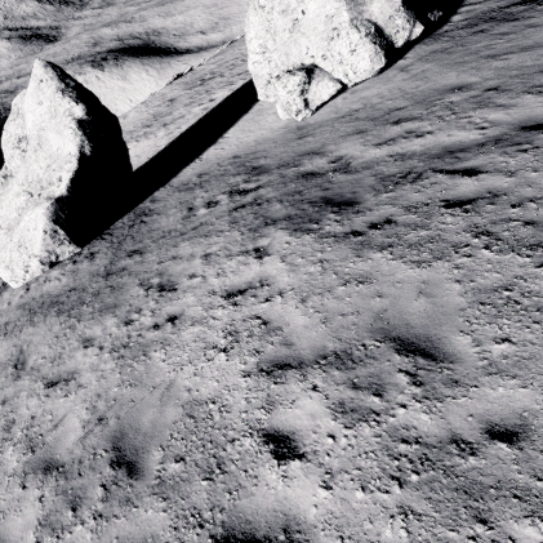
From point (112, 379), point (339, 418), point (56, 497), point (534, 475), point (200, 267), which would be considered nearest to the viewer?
point (534, 475)

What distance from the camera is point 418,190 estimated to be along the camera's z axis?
296 inches

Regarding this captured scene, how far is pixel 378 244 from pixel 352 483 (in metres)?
3.86

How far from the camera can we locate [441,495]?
139 inches

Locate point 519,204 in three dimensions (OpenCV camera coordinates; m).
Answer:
(3.82, -1.03, 6.16)

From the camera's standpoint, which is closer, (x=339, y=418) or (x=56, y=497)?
(x=339, y=418)

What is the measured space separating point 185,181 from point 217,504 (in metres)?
13.7

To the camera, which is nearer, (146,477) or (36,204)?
(146,477)

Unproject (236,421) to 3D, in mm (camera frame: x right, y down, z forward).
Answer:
(-428, 1921, 5259)

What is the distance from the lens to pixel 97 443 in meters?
6.18

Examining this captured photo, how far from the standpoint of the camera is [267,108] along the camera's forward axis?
64.2 feet

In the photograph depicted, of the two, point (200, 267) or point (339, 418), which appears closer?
point (339, 418)

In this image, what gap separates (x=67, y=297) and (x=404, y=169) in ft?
31.5

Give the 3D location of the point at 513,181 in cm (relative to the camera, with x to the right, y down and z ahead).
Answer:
(403, -149, 666)

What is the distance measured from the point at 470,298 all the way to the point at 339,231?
2.86m

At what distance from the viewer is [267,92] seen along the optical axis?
17376mm

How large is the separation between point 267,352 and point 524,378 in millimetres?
3214

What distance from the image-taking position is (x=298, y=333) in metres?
5.83

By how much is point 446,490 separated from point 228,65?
1589 inches

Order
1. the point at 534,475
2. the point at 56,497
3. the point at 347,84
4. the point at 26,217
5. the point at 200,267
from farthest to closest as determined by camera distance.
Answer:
the point at 347,84, the point at 26,217, the point at 200,267, the point at 56,497, the point at 534,475

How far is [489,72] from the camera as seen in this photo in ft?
35.7

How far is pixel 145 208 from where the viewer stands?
16.0 m

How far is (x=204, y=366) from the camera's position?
252 inches
